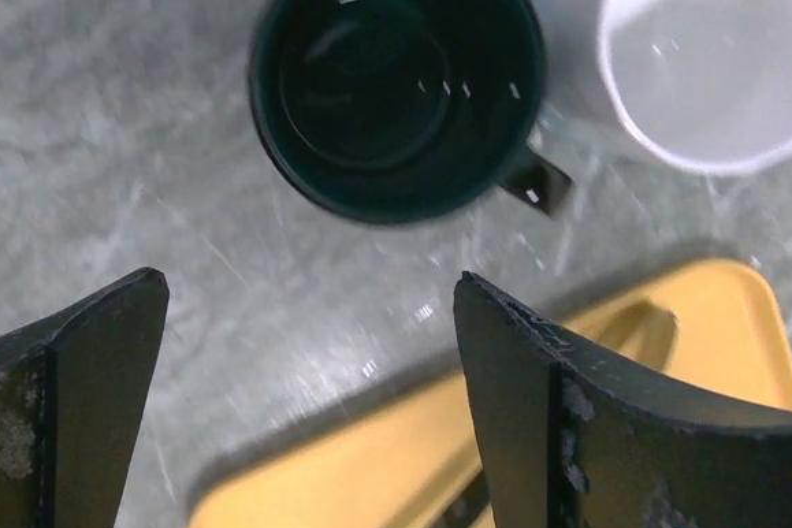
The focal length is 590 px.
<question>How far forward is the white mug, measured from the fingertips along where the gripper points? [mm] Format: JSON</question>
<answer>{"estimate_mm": 132}</answer>
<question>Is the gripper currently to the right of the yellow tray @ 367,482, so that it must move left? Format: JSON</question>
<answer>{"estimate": false}</answer>
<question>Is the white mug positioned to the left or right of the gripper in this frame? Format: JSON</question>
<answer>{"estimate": "right"}</answer>
